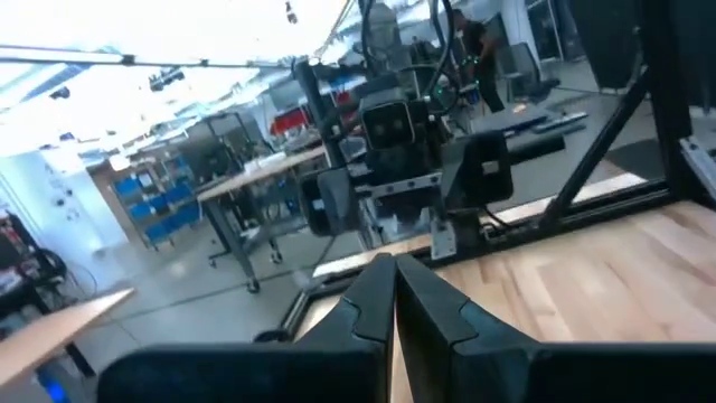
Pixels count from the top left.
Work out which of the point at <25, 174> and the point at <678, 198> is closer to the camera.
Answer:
The point at <678, 198> is in front.
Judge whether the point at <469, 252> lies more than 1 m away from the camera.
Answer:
no
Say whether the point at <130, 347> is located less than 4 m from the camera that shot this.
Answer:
yes
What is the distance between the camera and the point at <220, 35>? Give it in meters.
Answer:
Estimated at 4.16 m.
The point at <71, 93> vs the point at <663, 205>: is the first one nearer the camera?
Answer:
no
